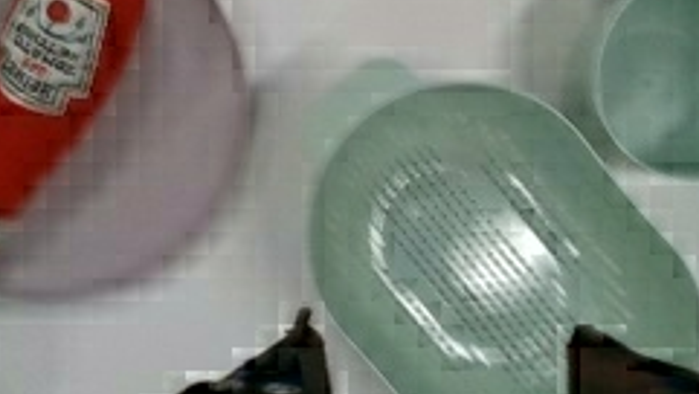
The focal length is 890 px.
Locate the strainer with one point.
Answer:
[503,282]

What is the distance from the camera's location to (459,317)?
58.2 cm

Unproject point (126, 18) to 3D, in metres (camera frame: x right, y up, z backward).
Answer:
(-0.139, 0.111, -0.549)

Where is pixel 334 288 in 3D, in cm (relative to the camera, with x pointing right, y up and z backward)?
(-0.9, -5.7, -56.1)

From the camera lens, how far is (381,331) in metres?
0.568

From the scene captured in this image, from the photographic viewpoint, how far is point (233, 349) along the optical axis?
22.72 inches

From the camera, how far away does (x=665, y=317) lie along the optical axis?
22.08 inches

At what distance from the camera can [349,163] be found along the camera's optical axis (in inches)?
22.47

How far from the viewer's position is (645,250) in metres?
0.566

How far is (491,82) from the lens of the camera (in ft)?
1.944

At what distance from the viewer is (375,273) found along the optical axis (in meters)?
0.576
